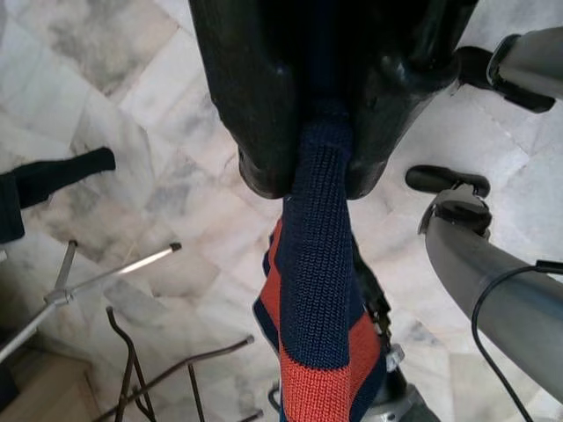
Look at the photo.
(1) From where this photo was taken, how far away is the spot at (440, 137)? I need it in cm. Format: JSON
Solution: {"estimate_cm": 79.2}
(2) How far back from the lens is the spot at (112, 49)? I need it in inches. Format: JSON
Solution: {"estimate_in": 35.4}
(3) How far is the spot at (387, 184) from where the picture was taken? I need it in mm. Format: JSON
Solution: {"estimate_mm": 872}
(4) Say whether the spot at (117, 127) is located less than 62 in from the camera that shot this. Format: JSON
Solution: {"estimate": true}
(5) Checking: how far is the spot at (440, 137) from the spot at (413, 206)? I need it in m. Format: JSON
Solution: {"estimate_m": 0.179}
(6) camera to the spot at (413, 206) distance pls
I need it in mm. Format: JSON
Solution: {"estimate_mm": 881}
